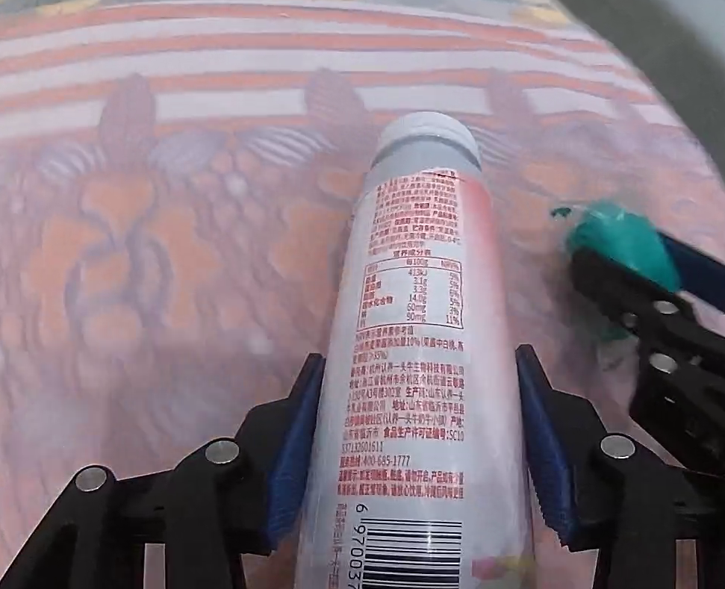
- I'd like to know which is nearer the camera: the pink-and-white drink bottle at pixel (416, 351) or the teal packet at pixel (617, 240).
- The pink-and-white drink bottle.
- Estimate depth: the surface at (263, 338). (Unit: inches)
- 5.8 in.
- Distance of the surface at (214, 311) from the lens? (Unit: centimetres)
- 15.0 cm.
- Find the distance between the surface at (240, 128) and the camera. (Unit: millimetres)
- 190 mm.
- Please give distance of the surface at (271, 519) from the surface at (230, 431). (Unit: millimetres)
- 65 mm.
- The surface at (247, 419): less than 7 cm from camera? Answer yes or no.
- No.
